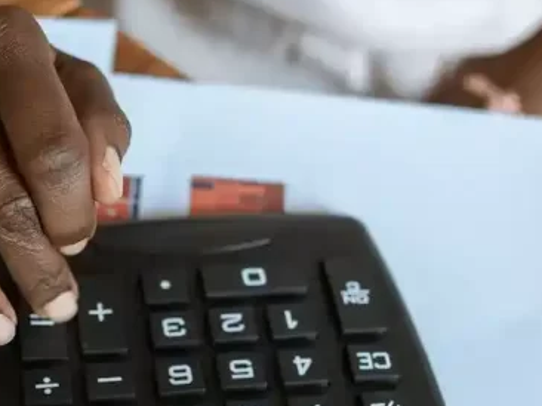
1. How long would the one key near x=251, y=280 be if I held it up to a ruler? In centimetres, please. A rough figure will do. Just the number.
4
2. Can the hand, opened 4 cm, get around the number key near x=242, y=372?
yes
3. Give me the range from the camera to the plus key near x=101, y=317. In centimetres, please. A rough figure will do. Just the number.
54
